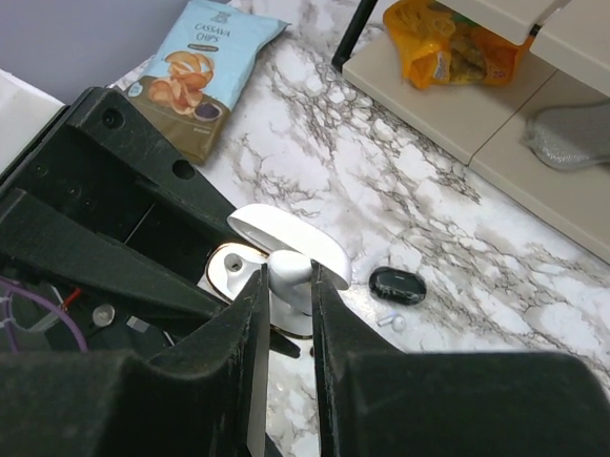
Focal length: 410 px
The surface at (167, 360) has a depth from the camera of 7 centimetres.
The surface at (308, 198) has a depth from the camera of 56 centimetres.
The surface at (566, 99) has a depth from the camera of 53 centimetres.
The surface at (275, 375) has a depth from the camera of 48 centimetres.
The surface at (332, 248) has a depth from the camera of 15 centimetres.
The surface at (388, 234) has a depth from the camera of 53 centimetres.
